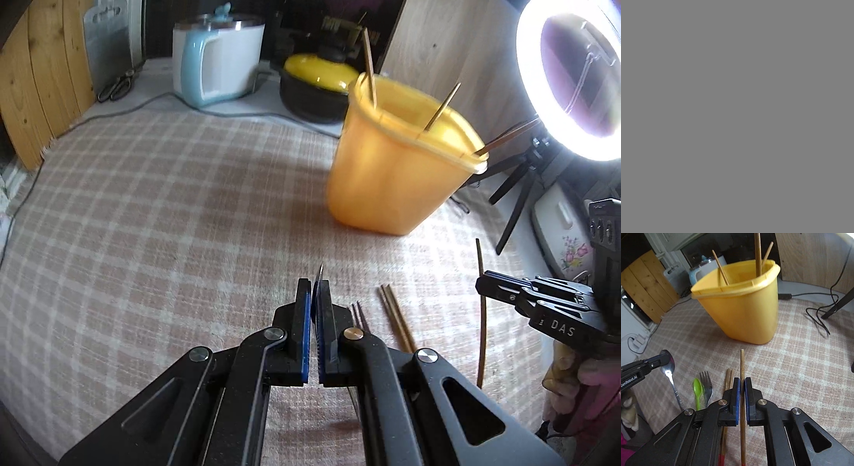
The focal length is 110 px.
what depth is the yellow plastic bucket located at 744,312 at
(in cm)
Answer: 14.8 centimeters
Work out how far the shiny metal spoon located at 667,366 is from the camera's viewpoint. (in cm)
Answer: 18.3 centimeters
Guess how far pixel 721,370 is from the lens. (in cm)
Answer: 22.6 centimeters
